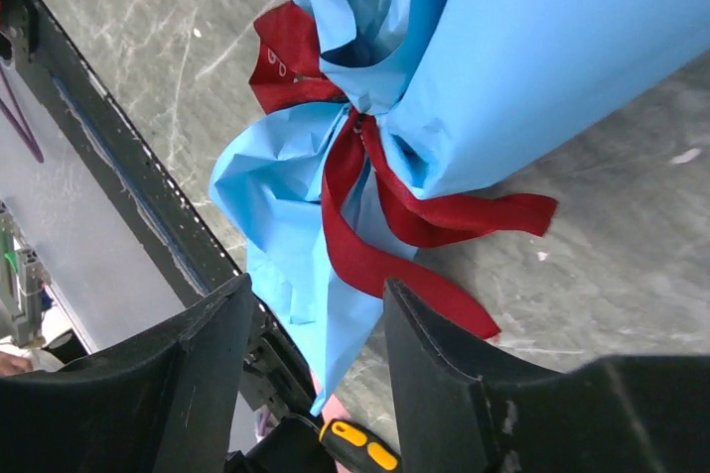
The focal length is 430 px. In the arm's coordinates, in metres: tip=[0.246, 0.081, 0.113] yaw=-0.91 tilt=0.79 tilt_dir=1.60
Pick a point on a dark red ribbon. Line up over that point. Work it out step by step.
Dark red ribbon: pixel (451, 219)
Where the gripper would land: (413, 225)
Offset right in the image ≈ 0.024 m
Offset up in the image ≈ 0.015 m
Image right, in the arm's axes = (cos(yaw), sin(yaw)) = (cos(-0.91), sin(-0.91)) = (0.614, -0.790)
Image up, in the arm's axes = (-sin(yaw), cos(yaw)) = (0.790, 0.614)
Move = offset right * image right + offset up * image up = 0.024 * (0.614, -0.790) + 0.015 * (0.790, 0.614) = (0.027, -0.010) m
New position = tip + move = (0.246, 0.081) + (0.027, -0.010) = (0.273, 0.071) m
Distance to move = sqrt(0.027^2 + (-0.010)^2) = 0.029 m
Lined up to begin with (within 0.02 m)? 0.029 >= 0.02, so no
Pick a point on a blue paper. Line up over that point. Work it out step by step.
Blue paper: pixel (511, 71)
Where the gripper would land: (413, 225)
Offset right in the image ≈ 0.052 m
Offset up in the image ≈ 0.072 m
Image right, in the arm's axes = (cos(yaw), sin(yaw)) = (cos(-0.91), sin(-0.91)) = (0.614, -0.790)
Image up, in the arm's axes = (-sin(yaw), cos(yaw)) = (0.790, 0.614)
Move = offset right * image right + offset up * image up = 0.052 * (0.614, -0.790) + 0.072 * (0.790, 0.614) = (0.089, 0.003) m
New position = tip + move = (0.246, 0.081) + (0.089, 0.003) = (0.335, 0.084) m
Distance to move = sqrt(0.089^2 + 0.003^2) = 0.089 m
Lined up to begin with (within 0.02 m)? 0.089 >= 0.02, so no
